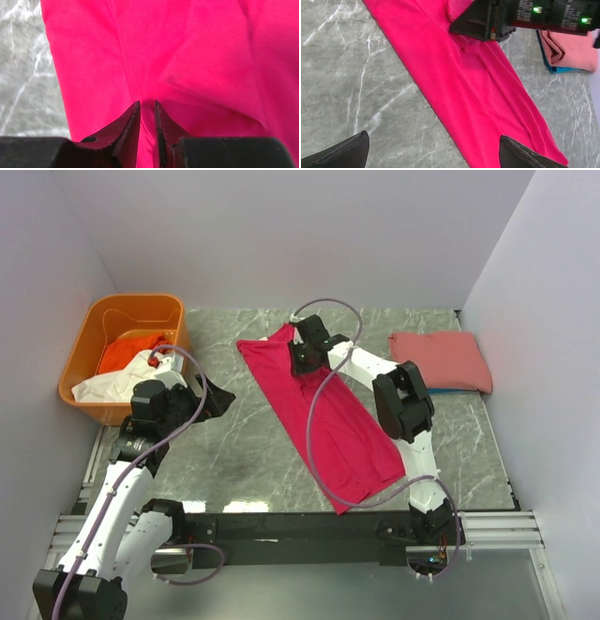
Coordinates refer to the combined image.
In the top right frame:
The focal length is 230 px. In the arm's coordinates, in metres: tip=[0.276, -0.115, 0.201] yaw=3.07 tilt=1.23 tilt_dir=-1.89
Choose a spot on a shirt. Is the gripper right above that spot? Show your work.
Shirt: pixel (448, 69)
Going straight down, the gripper lands at: (356, 156)
Error right in the picture ~ 0.135 m
Error up in the picture ~ 0.154 m
Picture right, in the arm's axes = (cos(yaw), sin(yaw)) = (cos(3.07), sin(3.07)) = (-0.997, 0.072)
Picture up, in the arm's axes = (-sin(yaw), cos(yaw)) = (-0.072, -0.997)
Move = error right * picture right + error up * picture up = 0.135 * (-0.997, 0.072) + 0.154 * (-0.072, -0.997) = (-0.146, -0.144) m
Goal = tip + move = (0.276, -0.115) + (-0.146, -0.144) = (0.130, -0.259) m
Distance to move = sqrt((-0.146)**2 + (-0.144)**2) = 0.205 m
Lined up (within 0.02 m)? 0.205 >= 0.02, so no
